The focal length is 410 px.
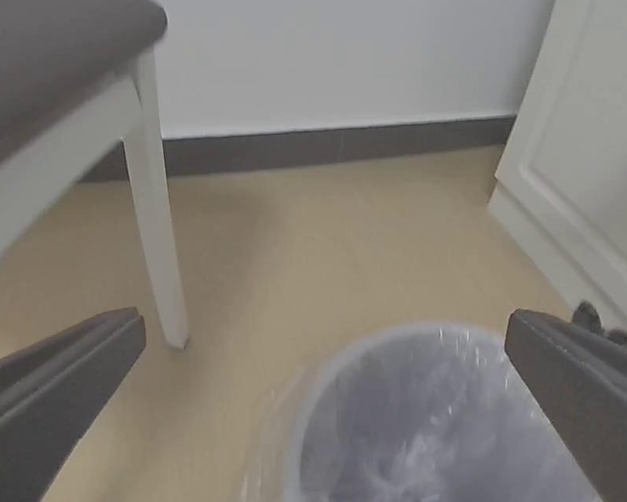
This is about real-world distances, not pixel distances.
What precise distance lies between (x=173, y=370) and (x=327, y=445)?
0.984 ft

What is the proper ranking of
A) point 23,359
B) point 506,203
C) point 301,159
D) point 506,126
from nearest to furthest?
point 23,359, point 506,203, point 301,159, point 506,126

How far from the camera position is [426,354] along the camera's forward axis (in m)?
0.340

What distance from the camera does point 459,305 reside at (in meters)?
0.653

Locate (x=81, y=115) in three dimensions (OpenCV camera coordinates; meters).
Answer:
(-0.139, -0.072, 0.211)

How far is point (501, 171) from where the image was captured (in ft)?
2.405

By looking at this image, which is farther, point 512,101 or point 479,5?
point 512,101

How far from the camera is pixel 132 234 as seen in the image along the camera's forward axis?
2.210 ft

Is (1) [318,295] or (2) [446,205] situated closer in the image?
(1) [318,295]

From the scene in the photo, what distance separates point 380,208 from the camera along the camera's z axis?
79.6 cm

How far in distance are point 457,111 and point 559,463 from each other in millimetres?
774

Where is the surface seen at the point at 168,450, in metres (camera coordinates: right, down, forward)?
(-0.164, 0.239, 0.463)

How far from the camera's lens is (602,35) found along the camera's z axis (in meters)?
0.445

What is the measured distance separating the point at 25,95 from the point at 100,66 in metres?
0.058

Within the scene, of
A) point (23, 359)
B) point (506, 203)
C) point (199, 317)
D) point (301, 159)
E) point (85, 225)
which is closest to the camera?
point (23, 359)

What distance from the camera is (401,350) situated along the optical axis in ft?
1.087

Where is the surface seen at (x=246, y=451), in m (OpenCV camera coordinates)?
(-0.076, 0.239, 0.479)

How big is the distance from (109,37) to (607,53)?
0.618 metres

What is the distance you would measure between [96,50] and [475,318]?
24.59 inches

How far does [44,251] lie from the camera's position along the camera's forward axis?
2.019ft

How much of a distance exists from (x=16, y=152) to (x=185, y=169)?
638 millimetres

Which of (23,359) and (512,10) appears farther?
(512,10)

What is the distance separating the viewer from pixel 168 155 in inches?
29.38
